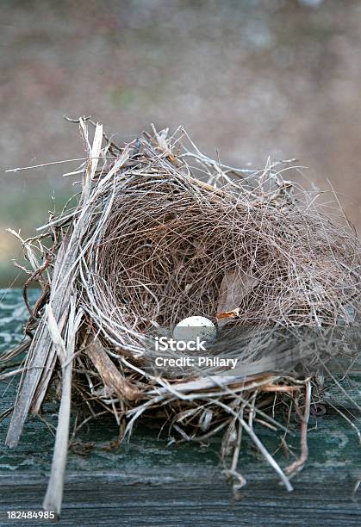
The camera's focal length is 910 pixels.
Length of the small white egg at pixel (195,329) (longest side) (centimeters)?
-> 1.8 centimeters.
